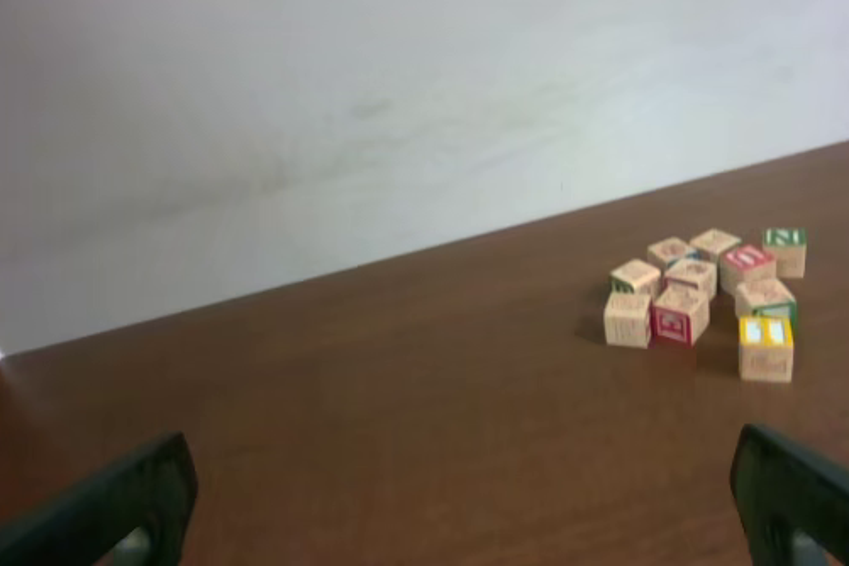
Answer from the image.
<question>camera to the neighbour block at (629, 305) distance pls
In millimeters, please.</question>
<answer>412</answer>
<question>Estimate the neighbour block at (629, 305)'s real width, not how big it looks in the image. In millimeters, please.</question>
<answer>33</answer>
